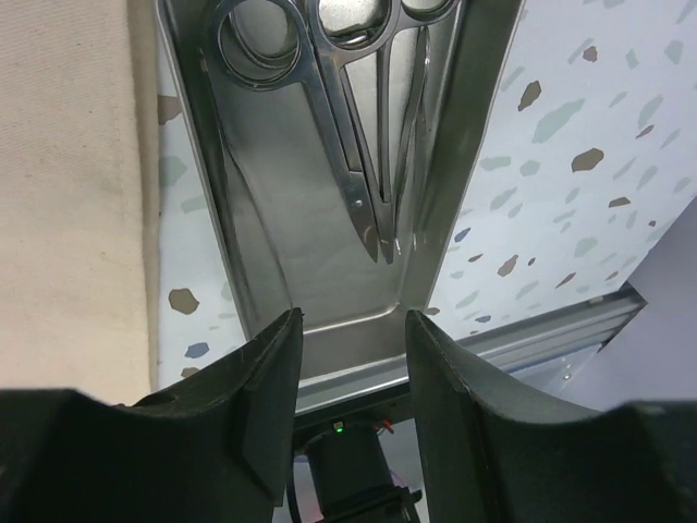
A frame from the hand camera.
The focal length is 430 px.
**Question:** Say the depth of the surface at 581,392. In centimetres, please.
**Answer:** 51.4

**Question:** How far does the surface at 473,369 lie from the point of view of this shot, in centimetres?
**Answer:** 9.1

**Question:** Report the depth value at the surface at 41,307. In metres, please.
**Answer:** 0.168

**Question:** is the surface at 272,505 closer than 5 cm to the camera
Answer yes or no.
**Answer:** No.

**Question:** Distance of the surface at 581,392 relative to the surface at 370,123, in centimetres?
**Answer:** 49.1

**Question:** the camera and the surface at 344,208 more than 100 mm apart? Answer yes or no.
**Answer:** Yes.

